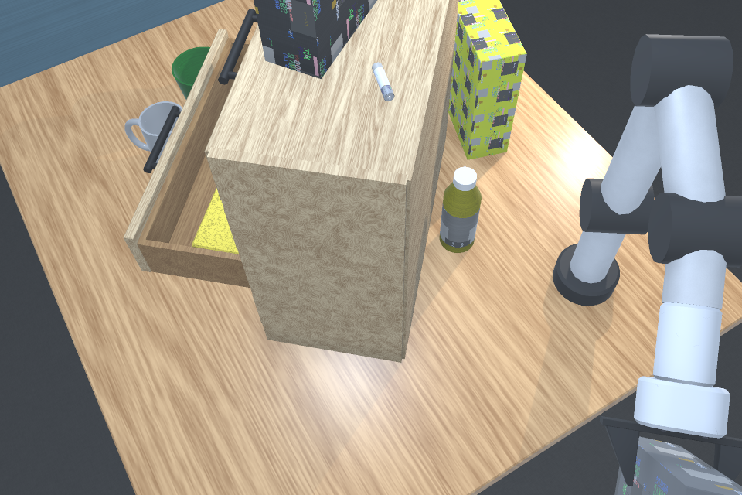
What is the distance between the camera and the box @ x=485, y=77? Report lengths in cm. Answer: 99.5
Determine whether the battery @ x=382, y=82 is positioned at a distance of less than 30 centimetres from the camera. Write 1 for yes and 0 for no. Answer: 0
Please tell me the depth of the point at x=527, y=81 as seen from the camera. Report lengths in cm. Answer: 122.9
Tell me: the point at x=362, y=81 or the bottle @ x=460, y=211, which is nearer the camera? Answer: point at x=362, y=81
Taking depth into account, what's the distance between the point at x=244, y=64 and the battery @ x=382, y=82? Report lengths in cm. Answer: 15.3
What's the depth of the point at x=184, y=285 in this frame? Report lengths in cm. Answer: 102.8
